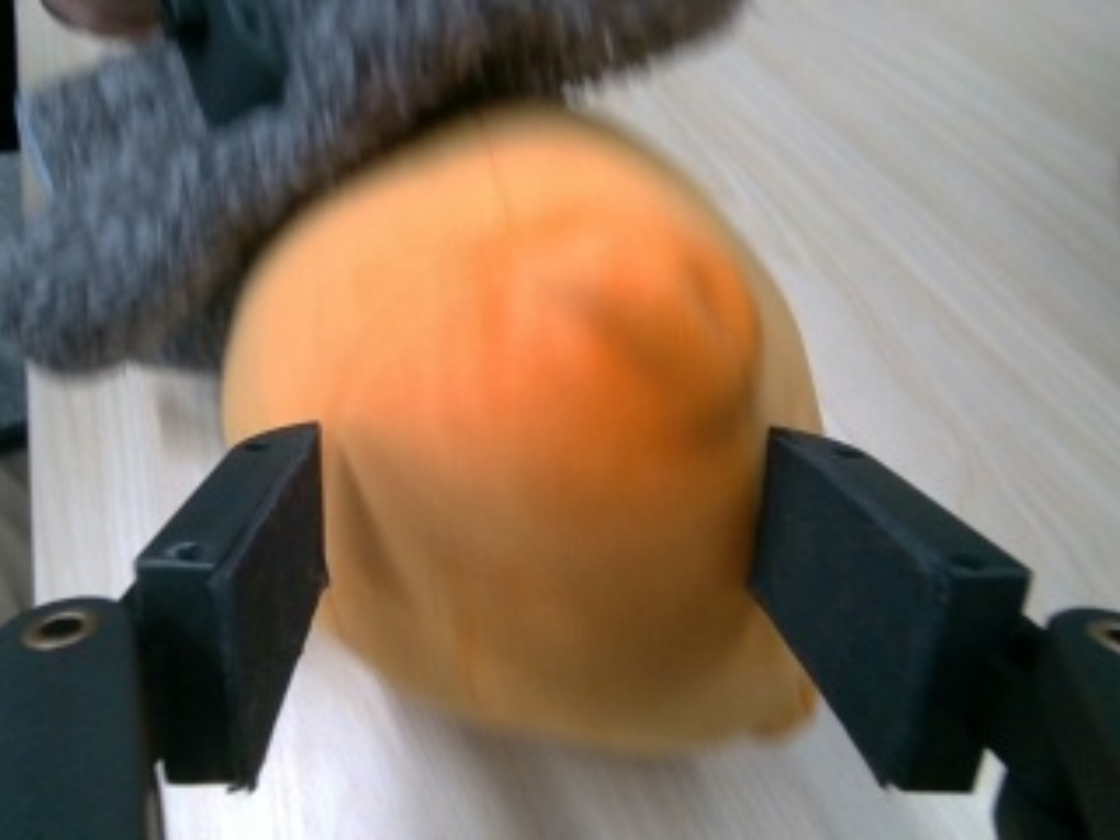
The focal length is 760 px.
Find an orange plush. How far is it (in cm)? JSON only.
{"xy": [512, 313], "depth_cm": 10.5}
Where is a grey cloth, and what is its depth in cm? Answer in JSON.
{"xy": [106, 288], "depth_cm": 13.7}
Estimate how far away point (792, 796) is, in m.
0.17
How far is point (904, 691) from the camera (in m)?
0.07
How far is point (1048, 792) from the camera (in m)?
0.06
